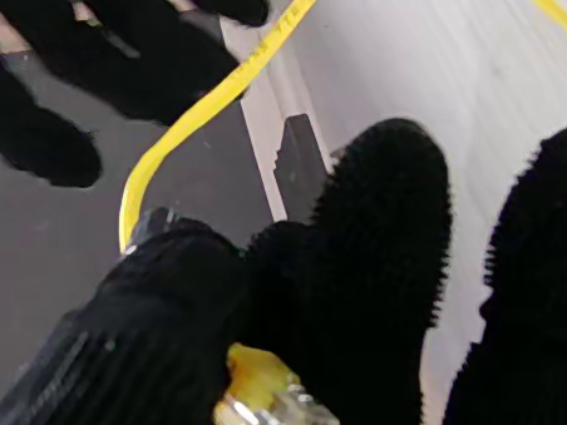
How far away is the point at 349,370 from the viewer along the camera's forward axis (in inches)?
3.67

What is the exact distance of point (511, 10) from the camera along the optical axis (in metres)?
0.27

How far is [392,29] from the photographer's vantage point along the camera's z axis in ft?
1.24

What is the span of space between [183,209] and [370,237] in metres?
0.56

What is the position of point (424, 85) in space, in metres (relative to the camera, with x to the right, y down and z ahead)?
(0.071, -0.063, 0.356)

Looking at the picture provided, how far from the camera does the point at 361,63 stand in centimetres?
43.5

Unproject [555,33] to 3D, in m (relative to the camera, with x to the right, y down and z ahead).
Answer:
(0.094, -0.062, 0.248)

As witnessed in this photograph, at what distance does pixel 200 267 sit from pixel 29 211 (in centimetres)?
58.7

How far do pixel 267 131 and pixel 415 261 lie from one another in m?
0.60

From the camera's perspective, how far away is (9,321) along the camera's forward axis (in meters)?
0.57

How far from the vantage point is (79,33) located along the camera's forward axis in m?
0.22

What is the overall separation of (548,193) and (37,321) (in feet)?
1.78

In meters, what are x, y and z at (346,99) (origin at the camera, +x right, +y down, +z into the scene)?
(0.043, -0.076, 0.480)

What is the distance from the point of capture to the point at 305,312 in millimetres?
96

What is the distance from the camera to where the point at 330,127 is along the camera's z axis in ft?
1.75

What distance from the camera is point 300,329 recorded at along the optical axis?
96 millimetres

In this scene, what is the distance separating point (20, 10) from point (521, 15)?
0.18 meters

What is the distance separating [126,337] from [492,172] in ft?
0.87
